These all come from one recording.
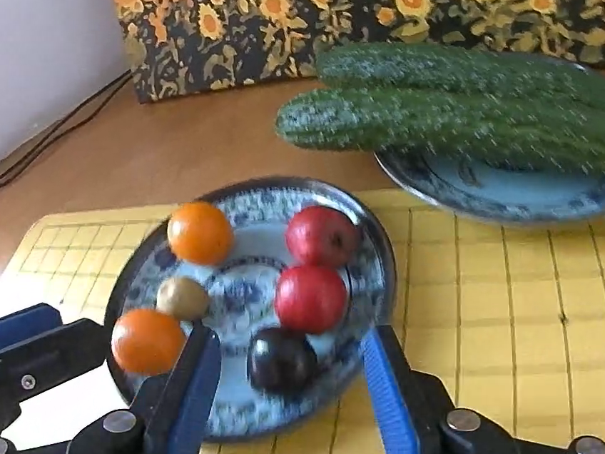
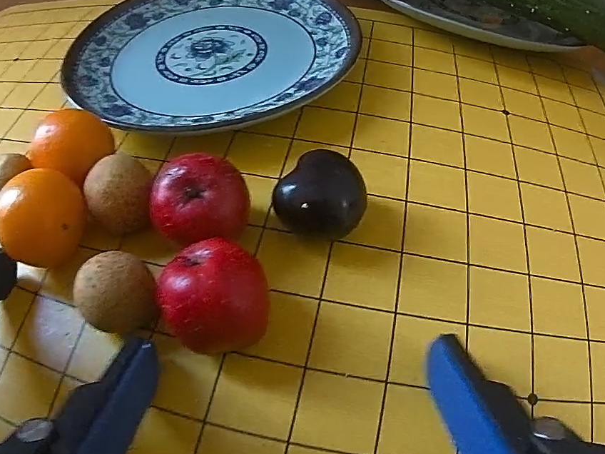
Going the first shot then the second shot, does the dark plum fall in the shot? no
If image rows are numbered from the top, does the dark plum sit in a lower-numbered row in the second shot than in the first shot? yes
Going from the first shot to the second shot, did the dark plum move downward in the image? no
